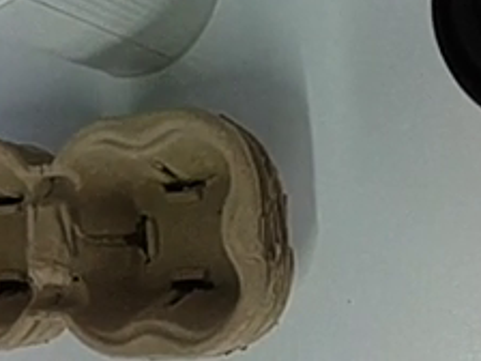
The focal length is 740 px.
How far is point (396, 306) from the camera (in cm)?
33.3
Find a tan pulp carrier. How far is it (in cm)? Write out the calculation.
Location: (93, 235)
Endpoints: (82, 128), (101, 353)
Span in the image = √((101 - 82)² + (353 - 128)²) = 226 px
Real span ≈ 10.0 cm
Distance from the camera = focal length · real span / span in the image = 740 · 10.0 / 226 = 32.7 cm
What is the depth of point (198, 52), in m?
0.40
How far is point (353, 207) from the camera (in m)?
0.35
